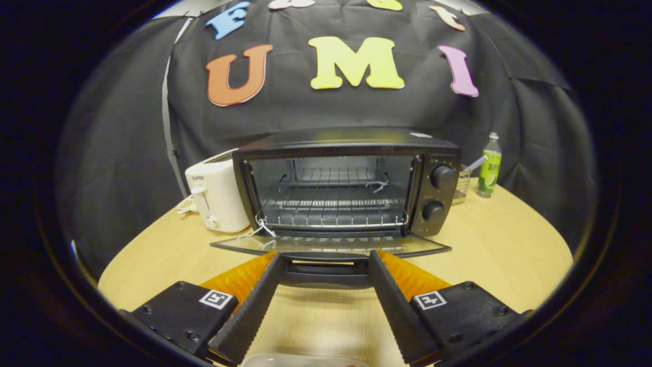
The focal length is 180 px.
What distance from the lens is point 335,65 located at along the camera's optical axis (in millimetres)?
523

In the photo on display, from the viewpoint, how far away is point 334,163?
1.568 feet

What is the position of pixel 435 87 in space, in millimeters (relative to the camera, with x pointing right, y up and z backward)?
(422, 430, -507)

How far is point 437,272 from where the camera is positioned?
7.71 inches

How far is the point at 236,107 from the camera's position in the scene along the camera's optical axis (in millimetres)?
572

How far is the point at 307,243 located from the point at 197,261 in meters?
0.217

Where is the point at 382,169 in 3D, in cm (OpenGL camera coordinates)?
(13.8, 4.1, -43.2)

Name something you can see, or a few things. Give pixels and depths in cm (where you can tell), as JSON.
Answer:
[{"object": "pale wooden table", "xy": [498, 243]}, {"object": "knobs", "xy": [442, 177], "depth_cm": 20.3}, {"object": "clear tray", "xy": [304, 365]}, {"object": "green bottle", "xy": [489, 172]}, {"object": "white toaster", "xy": [216, 197], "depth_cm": 28.0}, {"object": "black toaster oven", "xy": [346, 183], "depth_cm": 43.3}]

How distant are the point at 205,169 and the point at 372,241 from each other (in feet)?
1.046

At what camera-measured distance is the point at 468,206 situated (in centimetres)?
33.6

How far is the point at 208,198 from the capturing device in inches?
10.99

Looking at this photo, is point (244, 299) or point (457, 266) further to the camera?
point (457, 266)

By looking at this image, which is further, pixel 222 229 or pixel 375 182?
pixel 375 182

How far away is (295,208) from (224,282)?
25.5cm

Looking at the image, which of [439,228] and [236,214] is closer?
[439,228]

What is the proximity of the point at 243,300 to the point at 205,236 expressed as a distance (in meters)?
0.333

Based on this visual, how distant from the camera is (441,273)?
0.191 m

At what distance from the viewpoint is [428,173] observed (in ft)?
0.710
